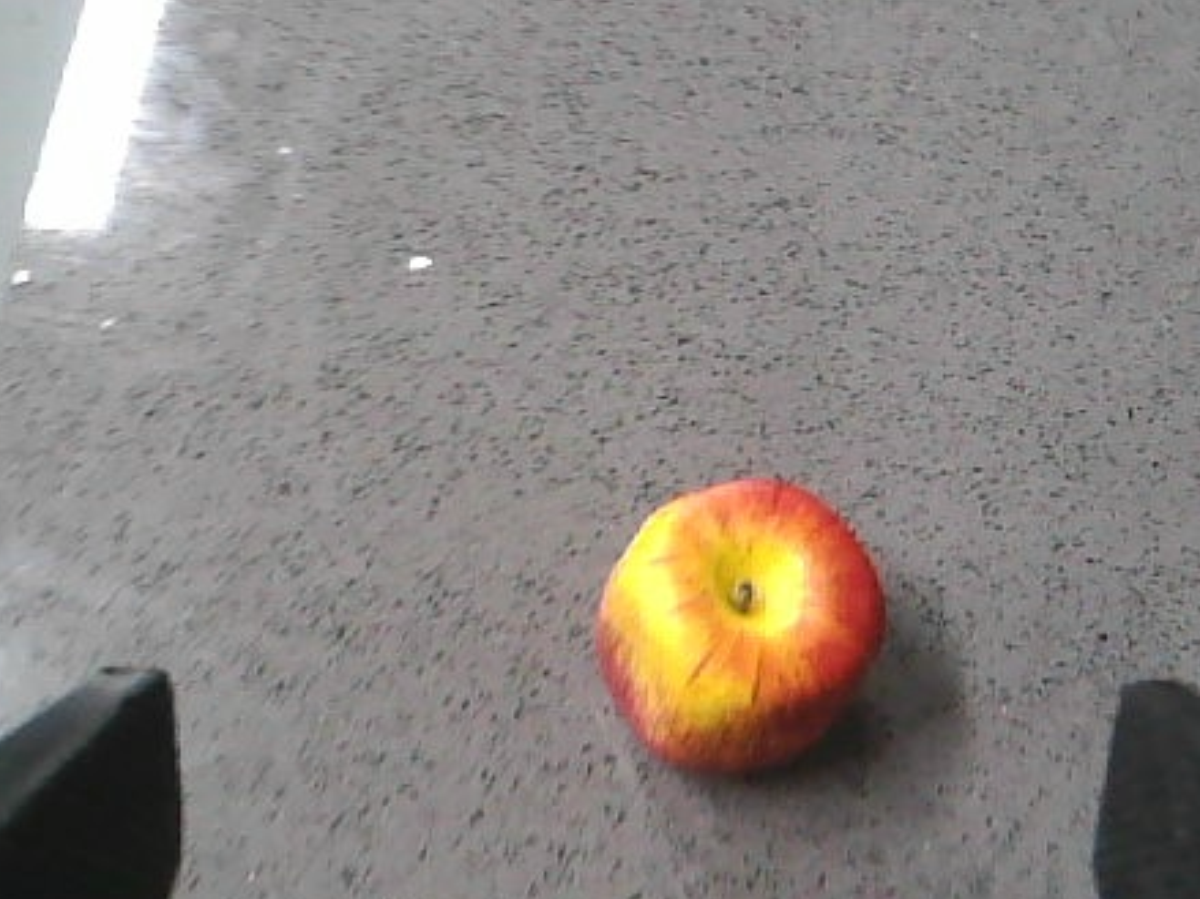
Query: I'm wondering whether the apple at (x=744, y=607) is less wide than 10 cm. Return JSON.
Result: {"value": true}
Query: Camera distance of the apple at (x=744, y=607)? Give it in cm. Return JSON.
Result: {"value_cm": 32.6}
